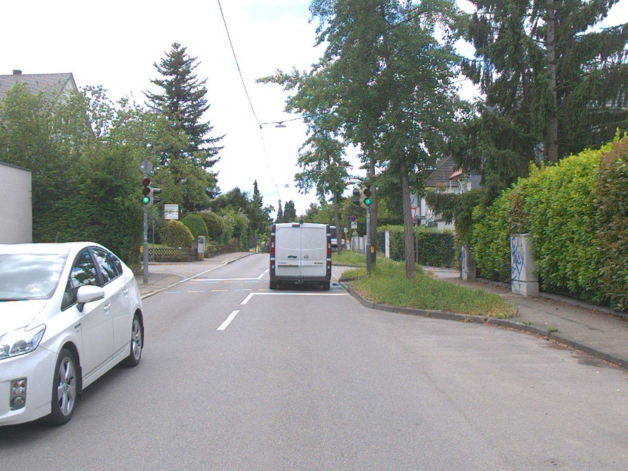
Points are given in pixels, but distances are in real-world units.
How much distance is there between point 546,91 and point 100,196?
52.2ft

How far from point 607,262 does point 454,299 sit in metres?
2.84

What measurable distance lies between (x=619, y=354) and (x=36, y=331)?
6842mm

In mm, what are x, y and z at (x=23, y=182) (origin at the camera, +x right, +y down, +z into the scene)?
(-10238, -1766, 24748)

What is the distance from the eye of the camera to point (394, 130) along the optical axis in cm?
1665

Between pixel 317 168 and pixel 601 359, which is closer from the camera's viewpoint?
pixel 601 359

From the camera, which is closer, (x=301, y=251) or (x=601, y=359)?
(x=601, y=359)

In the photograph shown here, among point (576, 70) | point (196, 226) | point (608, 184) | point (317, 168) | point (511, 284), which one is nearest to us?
point (608, 184)

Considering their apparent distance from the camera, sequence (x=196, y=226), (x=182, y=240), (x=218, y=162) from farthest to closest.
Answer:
(x=218, y=162) → (x=196, y=226) → (x=182, y=240)

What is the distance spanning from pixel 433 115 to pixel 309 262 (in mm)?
5505

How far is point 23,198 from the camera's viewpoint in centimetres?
2477

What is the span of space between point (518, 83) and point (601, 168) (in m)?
10.6

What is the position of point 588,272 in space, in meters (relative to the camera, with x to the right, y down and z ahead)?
(5.26, 0.68, 13.62)

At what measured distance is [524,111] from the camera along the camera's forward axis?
2543cm

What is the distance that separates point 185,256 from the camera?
135 feet

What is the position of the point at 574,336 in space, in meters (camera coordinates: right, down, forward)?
(3.81, 1.41, 10.38)

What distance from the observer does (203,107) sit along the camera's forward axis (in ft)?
238

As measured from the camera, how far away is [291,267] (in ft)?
66.0

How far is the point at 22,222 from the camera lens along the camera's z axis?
81.1 feet

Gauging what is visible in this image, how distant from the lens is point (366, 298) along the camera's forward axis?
16447 mm

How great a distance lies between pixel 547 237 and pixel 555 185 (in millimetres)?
1280

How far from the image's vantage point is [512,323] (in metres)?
12.1

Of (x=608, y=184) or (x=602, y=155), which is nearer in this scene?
(x=608, y=184)
